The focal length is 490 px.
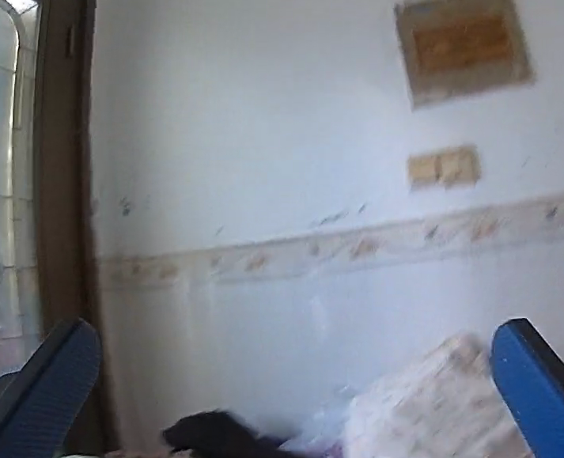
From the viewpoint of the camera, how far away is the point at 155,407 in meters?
1.387

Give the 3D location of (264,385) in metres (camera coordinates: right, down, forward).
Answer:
(-0.046, 0.416, 1.244)

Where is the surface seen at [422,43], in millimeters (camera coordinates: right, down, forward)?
(351, -460, 1118)

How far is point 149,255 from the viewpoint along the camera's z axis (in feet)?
4.660

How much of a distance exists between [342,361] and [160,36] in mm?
1112

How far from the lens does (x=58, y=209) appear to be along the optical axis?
129.9 centimetres

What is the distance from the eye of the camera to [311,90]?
1232 mm

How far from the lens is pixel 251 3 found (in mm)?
1310

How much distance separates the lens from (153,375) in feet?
4.582

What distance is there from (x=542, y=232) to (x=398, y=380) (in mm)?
461

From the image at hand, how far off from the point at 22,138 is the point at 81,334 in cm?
131.7

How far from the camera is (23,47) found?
121.8 cm

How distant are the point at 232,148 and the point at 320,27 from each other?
41.1 cm

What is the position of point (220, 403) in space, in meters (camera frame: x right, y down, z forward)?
(-0.172, 0.490, 1.298)

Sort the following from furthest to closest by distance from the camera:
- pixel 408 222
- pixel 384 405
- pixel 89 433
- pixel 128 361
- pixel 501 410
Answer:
pixel 128 361, pixel 89 433, pixel 408 222, pixel 384 405, pixel 501 410

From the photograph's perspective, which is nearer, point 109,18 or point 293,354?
point 293,354

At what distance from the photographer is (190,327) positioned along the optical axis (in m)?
1.348

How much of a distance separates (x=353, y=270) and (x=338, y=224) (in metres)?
0.121

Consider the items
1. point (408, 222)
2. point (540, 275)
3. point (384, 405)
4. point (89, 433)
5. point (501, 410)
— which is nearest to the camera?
point (501, 410)

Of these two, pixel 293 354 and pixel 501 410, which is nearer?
pixel 501 410

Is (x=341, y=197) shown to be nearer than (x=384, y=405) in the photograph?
No

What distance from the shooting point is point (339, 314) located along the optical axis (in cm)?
117.4

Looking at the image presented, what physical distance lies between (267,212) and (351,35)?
20.22 inches
